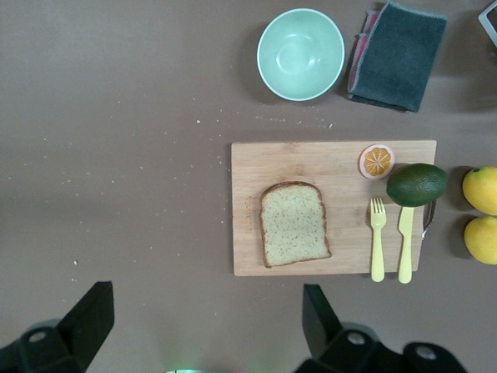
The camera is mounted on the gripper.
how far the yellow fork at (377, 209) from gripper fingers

approximately 44.7 cm

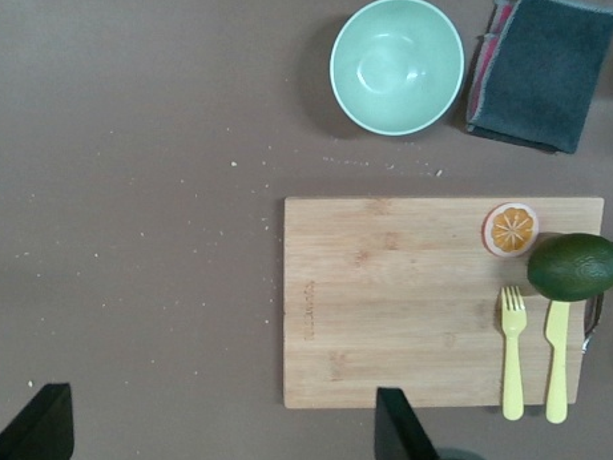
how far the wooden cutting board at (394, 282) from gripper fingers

approximately 40.6 cm

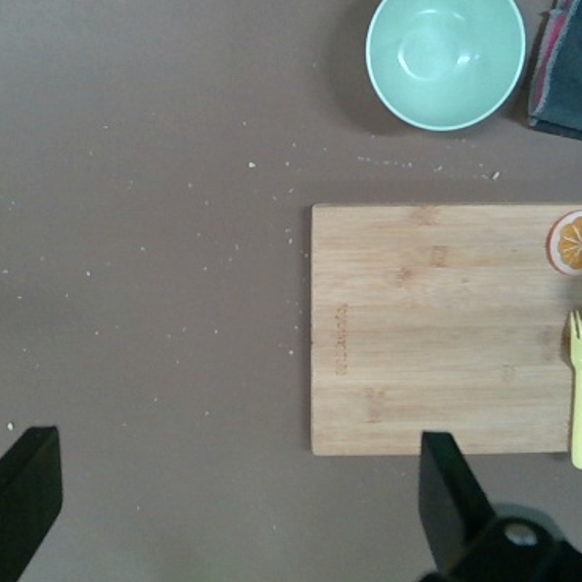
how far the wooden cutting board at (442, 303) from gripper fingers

approximately 40.4 cm

